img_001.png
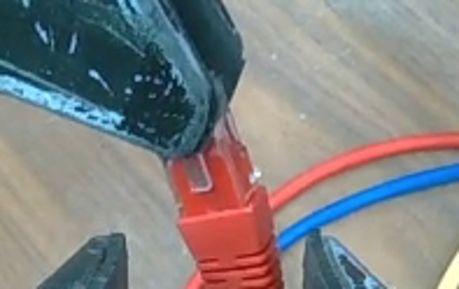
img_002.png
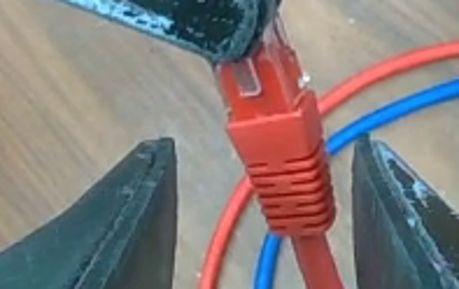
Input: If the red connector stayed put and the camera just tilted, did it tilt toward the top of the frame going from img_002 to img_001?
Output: yes
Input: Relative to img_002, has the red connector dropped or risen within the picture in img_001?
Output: dropped
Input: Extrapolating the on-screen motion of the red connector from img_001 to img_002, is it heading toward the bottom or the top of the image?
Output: the top
